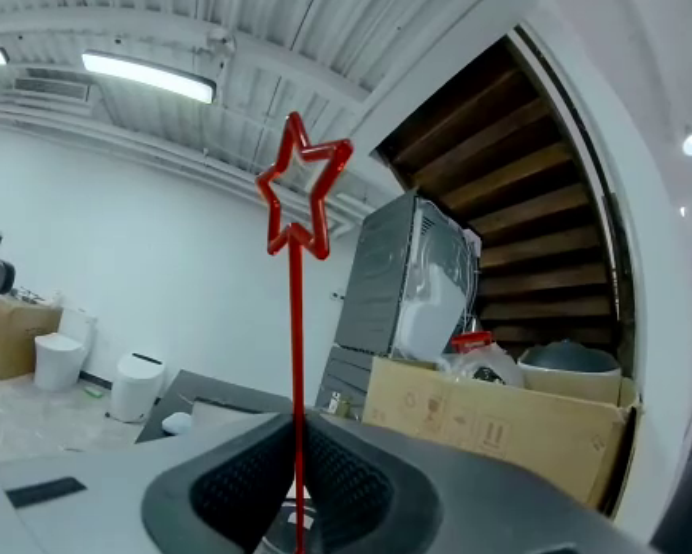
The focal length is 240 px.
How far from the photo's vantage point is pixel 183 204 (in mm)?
2298

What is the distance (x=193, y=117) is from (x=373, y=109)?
185.6cm

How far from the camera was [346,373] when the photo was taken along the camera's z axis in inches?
45.63

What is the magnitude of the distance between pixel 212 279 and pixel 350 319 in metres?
1.835

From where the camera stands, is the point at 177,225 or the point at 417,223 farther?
the point at 177,225

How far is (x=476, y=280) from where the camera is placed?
4.300ft

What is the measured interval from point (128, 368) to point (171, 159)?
7.111 feet

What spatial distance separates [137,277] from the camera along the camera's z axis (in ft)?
6.314

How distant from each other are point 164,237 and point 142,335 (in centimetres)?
109.3

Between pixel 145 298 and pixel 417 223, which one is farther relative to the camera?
pixel 145 298

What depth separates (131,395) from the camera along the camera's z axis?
4.325 feet

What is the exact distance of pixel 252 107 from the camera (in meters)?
1.809

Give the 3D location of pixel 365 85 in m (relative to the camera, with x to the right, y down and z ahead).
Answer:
(0.192, -1.430, 1.559)

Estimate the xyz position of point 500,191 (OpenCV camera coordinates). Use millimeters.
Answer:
(1086, -594, 1542)

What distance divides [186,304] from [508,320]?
127.79 inches

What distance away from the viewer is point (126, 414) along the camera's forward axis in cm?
126.2

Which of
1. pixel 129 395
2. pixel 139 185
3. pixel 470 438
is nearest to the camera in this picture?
pixel 470 438

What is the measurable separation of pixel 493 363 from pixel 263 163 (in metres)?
2.824

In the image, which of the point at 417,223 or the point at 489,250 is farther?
the point at 489,250

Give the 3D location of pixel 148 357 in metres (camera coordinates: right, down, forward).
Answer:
(-2.018, 0.824, 1.861)

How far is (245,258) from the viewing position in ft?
8.523

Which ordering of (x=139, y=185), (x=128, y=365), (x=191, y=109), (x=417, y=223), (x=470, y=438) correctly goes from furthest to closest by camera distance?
(x=139, y=185) → (x=191, y=109) → (x=128, y=365) → (x=417, y=223) → (x=470, y=438)

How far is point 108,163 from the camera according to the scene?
1.841 metres
